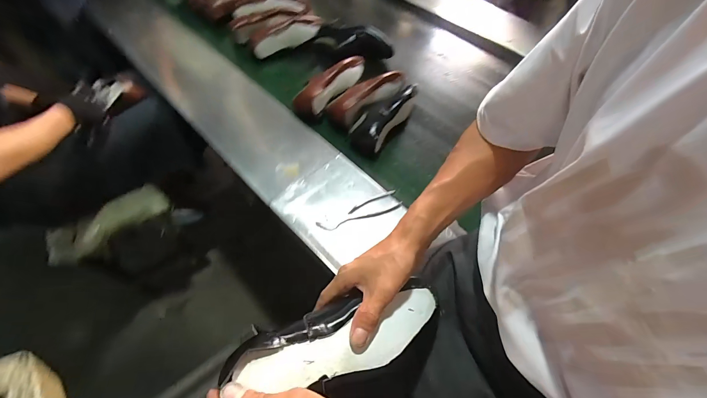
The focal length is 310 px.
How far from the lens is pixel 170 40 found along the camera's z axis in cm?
125.8

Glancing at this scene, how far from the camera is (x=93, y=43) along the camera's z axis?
50.43 inches

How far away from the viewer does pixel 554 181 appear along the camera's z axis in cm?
25.1

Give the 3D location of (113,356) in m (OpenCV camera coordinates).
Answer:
(-0.921, 0.604, 1.183)

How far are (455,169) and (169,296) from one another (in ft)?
4.26

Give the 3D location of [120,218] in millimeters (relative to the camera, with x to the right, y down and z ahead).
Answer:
(-692, 59, 915)

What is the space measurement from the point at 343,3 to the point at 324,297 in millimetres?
1327

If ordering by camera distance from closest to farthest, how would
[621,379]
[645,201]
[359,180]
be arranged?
1. [645,201]
2. [621,379]
3. [359,180]

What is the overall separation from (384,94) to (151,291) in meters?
1.23

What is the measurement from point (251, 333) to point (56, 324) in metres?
0.79

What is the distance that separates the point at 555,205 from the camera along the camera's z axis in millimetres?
267

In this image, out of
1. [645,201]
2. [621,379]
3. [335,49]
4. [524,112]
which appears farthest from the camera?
[335,49]

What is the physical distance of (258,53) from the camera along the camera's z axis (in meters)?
1.05

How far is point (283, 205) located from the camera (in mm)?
715

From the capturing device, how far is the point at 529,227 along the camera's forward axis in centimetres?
28.8

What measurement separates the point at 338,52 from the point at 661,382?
3.501ft

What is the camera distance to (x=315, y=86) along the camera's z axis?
859 mm

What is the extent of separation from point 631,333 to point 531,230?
102mm

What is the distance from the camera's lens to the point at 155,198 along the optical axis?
0.97 metres

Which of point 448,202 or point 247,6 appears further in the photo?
point 247,6

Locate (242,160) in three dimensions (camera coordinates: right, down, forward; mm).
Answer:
(-280, -96, 775)

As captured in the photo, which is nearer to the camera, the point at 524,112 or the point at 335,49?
the point at 524,112
